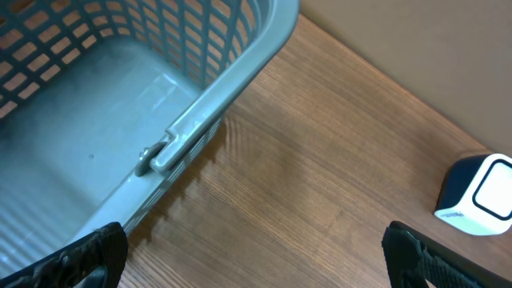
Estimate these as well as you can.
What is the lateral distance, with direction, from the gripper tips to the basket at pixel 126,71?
left: 8.0 in
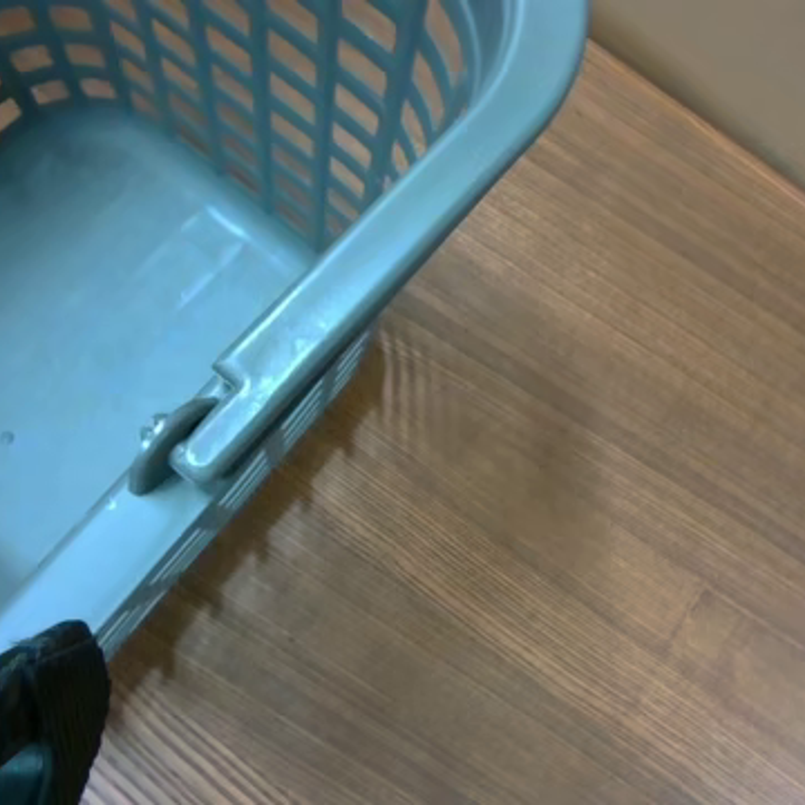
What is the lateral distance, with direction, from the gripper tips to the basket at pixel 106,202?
left: 8.0 in
